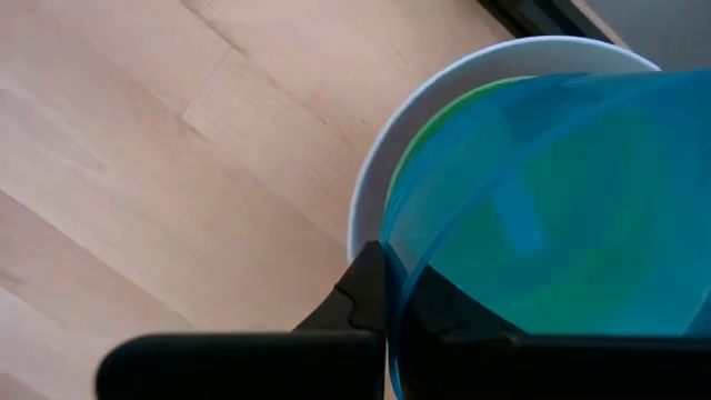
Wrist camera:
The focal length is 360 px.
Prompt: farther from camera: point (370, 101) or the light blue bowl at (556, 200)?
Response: point (370, 101)

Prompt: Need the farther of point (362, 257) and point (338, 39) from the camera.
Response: point (338, 39)

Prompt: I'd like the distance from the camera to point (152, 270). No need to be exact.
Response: 21 cm

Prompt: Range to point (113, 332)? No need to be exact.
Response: 22 cm

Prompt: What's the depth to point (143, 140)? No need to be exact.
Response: 20 cm

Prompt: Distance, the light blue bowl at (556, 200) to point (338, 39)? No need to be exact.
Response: 14 cm

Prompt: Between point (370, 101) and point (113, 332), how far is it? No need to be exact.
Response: 21 cm

